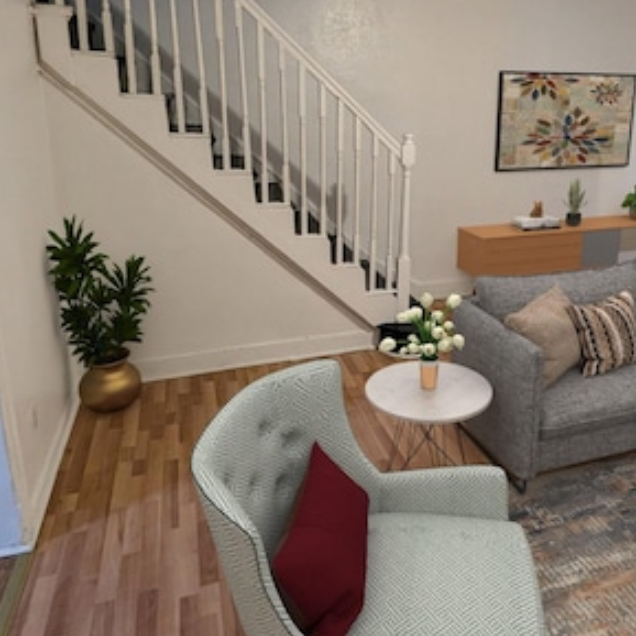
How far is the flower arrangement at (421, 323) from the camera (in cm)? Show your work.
Edge pixels: (378, 343), (465, 343)
Physical span ≈ 33.4 cm
Span in the image = 465 - 378 = 87 px
Focal length ≈ 560 px
Depth = focal length × physical span / span in the image = 560 × 33.4 / 87 = 215.0 cm
